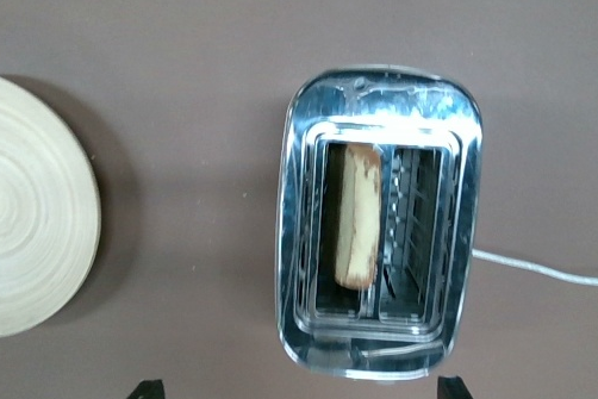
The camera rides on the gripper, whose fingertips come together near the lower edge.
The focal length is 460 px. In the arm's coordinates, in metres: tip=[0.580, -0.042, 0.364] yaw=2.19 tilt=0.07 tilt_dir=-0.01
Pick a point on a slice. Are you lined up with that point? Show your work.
Slice: pixel (355, 247)
Where the gripper would land: (333, 214)
Offset right in the image ≈ 0.023 m
Offset up in the image ≈ 0.006 m, ignoring height (the point only appears below the landing spot because of the viewpoint)
Image right, in the arm's axes = (cos(yaw), sin(yaw)) = (cos(2.19), sin(2.19)) = (-0.580, 0.814)
Image up, in the arm's axes = (-sin(yaw), cos(yaw)) = (-0.814, -0.580)
Move = offset right * image right + offset up * image up = 0.023 * (-0.580, 0.814) + 0.006 * (-0.814, -0.580) = (-0.018, 0.015) m
New position = tip + move = (0.580, -0.042) + (-0.018, 0.015) = (0.562, -0.027) m
Length of the move = sqrt((-0.018)^2 + 0.015^2) = 0.023 m
Lined up (within 0.02 m)? 0.023 >= 0.02, so no
